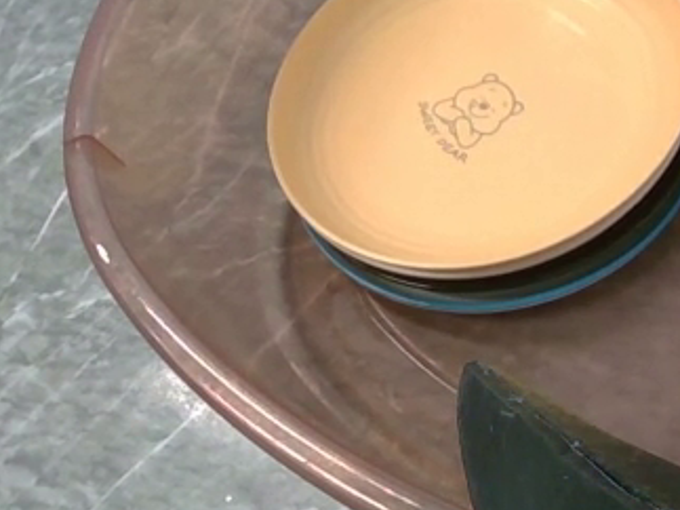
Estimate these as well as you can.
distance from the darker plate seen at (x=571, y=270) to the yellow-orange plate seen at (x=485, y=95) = 10.2 cm
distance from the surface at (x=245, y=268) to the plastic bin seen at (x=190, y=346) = 20.6 cm
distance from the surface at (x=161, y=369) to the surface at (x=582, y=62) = 26.6 cm
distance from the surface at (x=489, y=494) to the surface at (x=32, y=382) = 39.9 cm
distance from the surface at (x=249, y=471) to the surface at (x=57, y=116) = 30.8 cm
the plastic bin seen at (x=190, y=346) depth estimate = 25.9 cm
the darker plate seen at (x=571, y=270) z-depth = 37.1 cm
